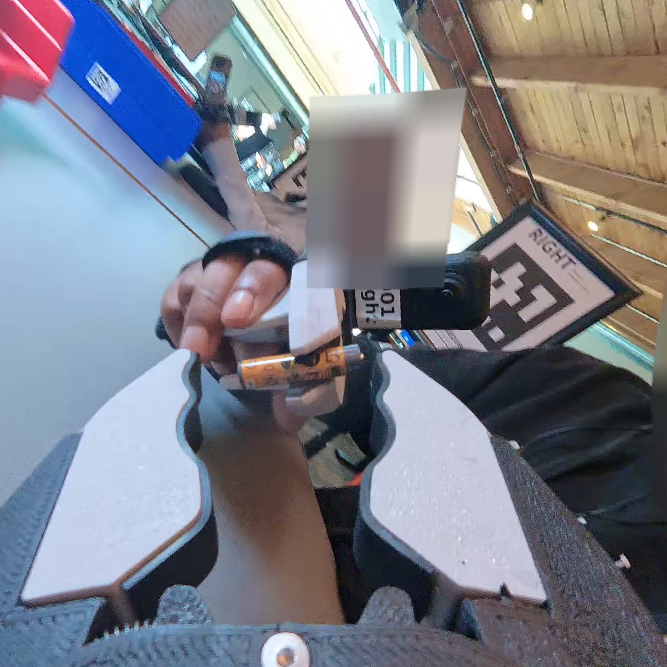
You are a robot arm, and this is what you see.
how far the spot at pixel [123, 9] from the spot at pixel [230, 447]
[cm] 410.7 centimeters
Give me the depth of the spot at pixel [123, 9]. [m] 3.194 meters
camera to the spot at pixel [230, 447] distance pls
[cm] 27.9 centimeters
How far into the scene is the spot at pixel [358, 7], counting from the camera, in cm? 537.5 centimeters
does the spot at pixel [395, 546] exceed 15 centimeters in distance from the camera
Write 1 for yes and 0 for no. 0
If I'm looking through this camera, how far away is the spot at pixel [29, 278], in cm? 22.9 centimeters
